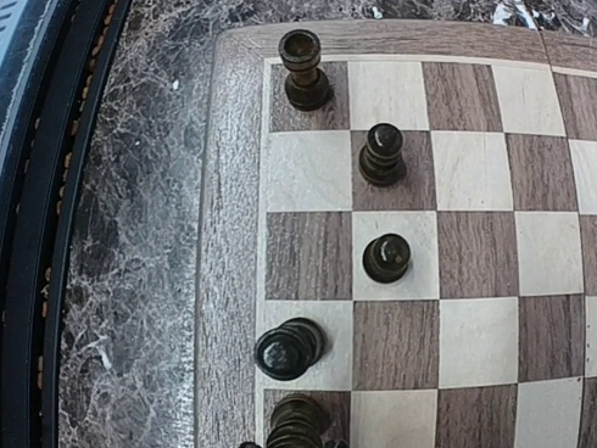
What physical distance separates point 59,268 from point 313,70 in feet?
0.48

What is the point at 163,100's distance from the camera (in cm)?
18.9

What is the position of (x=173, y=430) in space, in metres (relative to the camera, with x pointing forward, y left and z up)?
(0.157, 0.053, -0.087)

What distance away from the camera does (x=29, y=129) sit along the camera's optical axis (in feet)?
0.64

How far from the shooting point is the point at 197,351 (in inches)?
5.49

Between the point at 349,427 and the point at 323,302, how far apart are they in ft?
0.14

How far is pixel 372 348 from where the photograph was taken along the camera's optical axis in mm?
133

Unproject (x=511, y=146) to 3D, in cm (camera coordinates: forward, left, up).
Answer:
(14.2, -8.0, 3.0)

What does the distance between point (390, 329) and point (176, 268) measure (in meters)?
0.09

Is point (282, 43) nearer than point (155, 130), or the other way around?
point (282, 43)

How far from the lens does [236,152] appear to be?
0.501 feet

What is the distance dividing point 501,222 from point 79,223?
0.594 ft

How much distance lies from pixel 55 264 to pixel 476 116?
0.646 ft

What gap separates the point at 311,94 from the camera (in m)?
0.14

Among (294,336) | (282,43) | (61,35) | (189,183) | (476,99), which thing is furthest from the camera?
(61,35)

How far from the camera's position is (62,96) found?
0.647 ft

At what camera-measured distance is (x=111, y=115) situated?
19.1 centimetres

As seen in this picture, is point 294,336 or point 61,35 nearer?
point 294,336

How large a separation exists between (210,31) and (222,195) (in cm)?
10.1

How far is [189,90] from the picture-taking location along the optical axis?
7.42 inches

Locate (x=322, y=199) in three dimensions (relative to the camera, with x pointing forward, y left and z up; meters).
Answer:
(0.146, -0.008, 0.009)

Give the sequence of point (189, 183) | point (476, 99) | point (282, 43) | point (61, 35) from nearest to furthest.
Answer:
point (282, 43) → point (476, 99) → point (189, 183) → point (61, 35)

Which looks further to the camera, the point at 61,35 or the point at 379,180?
the point at 61,35
